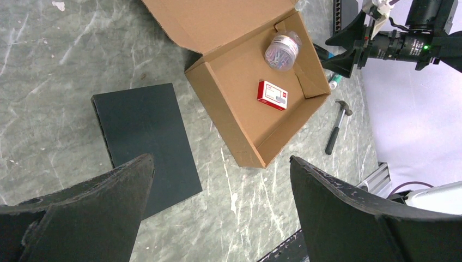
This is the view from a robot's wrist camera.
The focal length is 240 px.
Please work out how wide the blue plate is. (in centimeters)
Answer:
not in view
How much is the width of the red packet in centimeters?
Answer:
4.2
